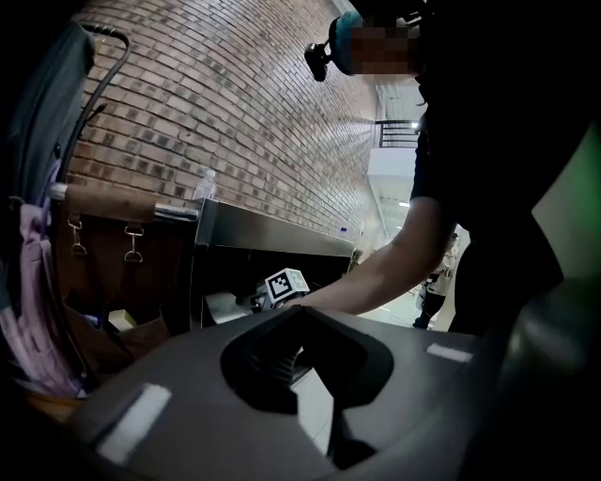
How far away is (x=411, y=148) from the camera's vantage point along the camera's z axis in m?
1.93

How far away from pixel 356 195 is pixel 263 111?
6.173 feet

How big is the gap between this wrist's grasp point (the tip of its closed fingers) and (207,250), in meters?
0.21

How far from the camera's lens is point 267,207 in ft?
2.88

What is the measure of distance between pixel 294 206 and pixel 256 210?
34.3 centimetres

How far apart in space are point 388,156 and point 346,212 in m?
1.53

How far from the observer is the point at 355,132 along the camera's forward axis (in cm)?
170.2

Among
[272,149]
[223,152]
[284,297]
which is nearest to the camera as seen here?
[284,297]

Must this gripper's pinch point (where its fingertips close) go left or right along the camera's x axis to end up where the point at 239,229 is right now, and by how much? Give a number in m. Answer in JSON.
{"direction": "left", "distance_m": 0.126}

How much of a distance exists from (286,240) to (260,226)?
0.298 feet

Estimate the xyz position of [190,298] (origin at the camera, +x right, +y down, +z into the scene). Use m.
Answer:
(-0.202, 0.109, 0.211)

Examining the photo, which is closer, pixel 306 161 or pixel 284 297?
pixel 284 297

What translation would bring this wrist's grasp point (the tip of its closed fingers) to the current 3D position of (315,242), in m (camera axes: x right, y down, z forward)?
(0.041, -0.041, 0.360)

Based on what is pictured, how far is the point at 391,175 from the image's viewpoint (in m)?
2.16

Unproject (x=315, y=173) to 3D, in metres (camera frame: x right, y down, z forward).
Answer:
(0.129, -0.585, 1.186)

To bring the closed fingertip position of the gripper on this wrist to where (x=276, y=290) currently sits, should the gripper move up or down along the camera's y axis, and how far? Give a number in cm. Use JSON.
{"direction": "down", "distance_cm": 7.0}

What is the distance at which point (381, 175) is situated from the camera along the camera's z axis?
2266 mm

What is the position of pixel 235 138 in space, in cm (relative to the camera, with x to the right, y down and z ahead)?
(-33.4, -51.7, 60.0)

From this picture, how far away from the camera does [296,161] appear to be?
97.5cm

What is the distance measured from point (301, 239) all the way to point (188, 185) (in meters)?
0.55

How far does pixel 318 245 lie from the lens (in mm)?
490

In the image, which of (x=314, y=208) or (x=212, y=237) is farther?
(x=314, y=208)

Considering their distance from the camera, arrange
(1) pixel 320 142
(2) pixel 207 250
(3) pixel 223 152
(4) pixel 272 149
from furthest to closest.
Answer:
(1) pixel 320 142, (4) pixel 272 149, (3) pixel 223 152, (2) pixel 207 250

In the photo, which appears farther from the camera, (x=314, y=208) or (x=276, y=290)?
(x=314, y=208)

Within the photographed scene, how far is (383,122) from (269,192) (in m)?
3.41

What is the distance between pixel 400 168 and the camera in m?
2.06

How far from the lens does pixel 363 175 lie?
2288 mm
